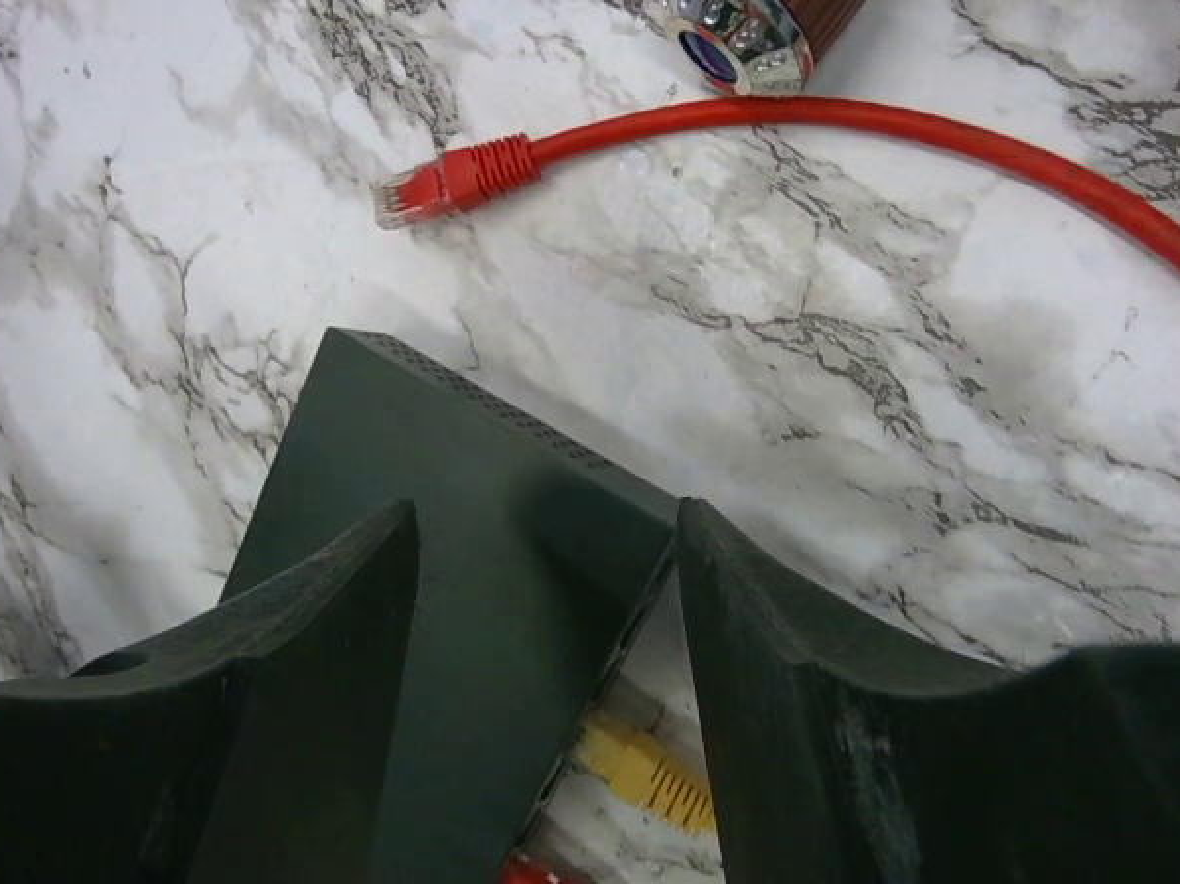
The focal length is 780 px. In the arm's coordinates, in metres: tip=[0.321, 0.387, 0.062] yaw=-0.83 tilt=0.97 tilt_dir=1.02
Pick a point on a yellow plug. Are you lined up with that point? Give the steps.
Yellow plug: pixel (636, 766)
Spot straight below the gripper: (582, 510)
Gap right in the picture: about 0.007 m
Gap up in the picture: about -0.057 m
Picture right, in the arm's axes = (cos(yaw), sin(yaw)) = (cos(-0.83), sin(-0.83)) = (0.675, -0.738)
Picture up, in the arm's axes = (-sin(yaw), cos(yaw)) = (0.738, 0.675)
Move = gap right * picture right + gap up * picture up = 0.007 * (0.675, -0.738) + (-0.057) * (0.738, 0.675) = (-0.037, -0.044) m
Goal = tip + move = (0.321, 0.387) + (-0.037, -0.044) = (0.284, 0.343) m
Distance to move = sqrt((-0.037)^2 + (-0.044)^2) = 0.057 m
Lined up (within 0.02 m)? 0.057 >= 0.02, so no
